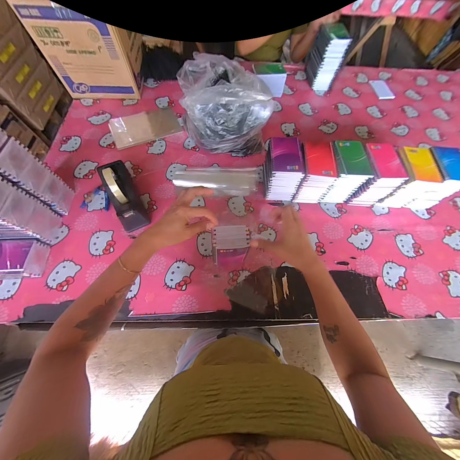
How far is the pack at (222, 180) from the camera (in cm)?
70.9
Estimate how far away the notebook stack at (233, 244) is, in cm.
52.5
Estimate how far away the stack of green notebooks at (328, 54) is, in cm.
86.9
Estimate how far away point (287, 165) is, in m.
0.572
